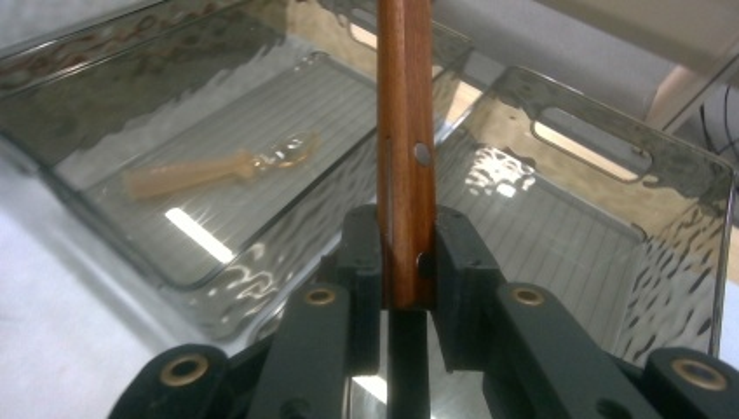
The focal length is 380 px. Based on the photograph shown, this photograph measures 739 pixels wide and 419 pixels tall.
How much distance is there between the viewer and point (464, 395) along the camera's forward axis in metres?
0.20

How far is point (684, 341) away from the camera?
174 millimetres

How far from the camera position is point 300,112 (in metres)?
0.32

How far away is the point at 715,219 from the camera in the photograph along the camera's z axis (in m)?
0.21

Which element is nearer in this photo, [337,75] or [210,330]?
[210,330]

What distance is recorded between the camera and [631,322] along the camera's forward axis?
9.05 inches

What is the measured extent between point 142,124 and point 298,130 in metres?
0.11

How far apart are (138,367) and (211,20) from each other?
24.4 centimetres

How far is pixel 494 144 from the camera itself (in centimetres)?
32.0

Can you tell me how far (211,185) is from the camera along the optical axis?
0.863 ft

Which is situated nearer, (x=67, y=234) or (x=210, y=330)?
(x=210, y=330)

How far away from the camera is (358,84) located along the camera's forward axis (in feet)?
1.16

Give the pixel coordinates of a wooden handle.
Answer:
[405,131]

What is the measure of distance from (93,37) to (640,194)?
379 mm

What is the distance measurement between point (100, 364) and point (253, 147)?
0.17 meters

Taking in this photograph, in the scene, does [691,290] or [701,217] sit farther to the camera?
[701,217]

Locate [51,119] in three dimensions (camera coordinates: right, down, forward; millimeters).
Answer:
(-201, -57, 238)

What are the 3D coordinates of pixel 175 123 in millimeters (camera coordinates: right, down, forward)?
(-146, -65, 285)
